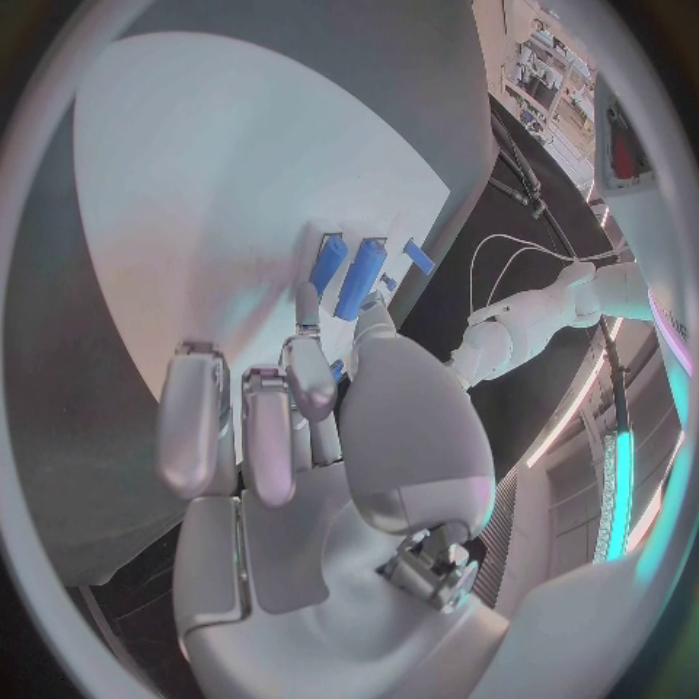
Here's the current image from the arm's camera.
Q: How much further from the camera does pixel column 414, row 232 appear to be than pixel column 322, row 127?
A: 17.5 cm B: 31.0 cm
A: A
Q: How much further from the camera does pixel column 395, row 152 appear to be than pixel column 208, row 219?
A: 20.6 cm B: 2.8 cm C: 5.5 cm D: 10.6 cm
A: C
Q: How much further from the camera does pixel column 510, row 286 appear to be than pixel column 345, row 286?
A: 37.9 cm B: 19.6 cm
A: A
